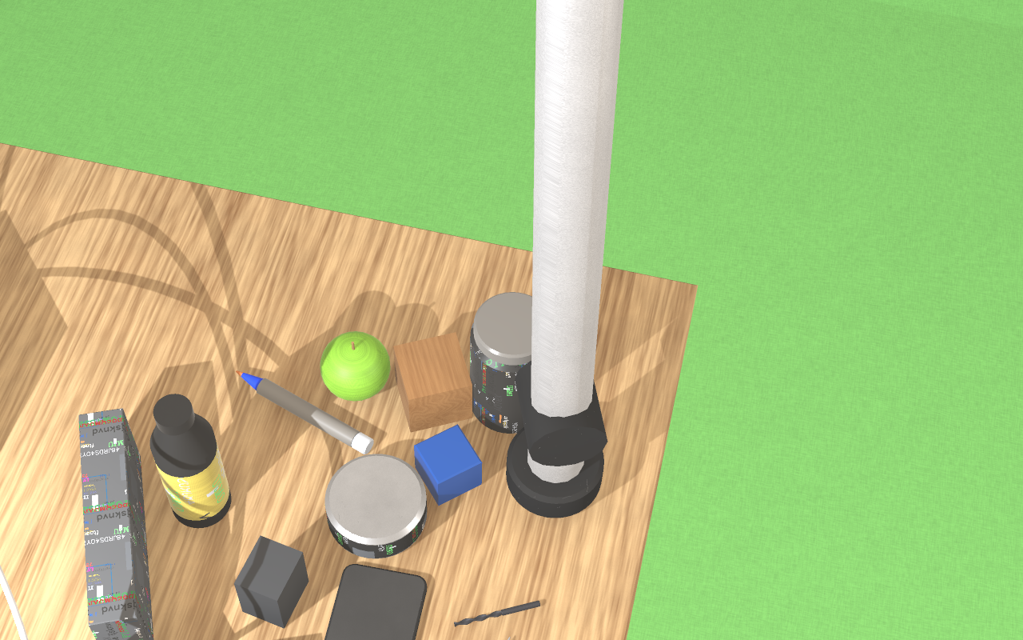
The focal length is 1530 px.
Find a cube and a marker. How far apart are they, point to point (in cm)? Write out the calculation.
Cube: at (447, 464), depth ≈ 129.0 cm
Marker: at (309, 413), depth ≈ 134.6 cm
Offset across the image ≈ 13.0 cm
Depth offset = 134.6 - 129.0 = 5.6 cm
Total distance = sqrt(offset across the image^2 + depth offset^2) = sqrt(13.0^2 + 5.6^2) = 14.2 cm
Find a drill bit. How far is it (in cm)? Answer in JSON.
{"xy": [500, 613], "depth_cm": 125.9}
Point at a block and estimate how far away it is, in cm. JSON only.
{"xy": [272, 582], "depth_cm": 121.2}
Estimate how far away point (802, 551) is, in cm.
209.3
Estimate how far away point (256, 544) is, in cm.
123.0
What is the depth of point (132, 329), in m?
1.41
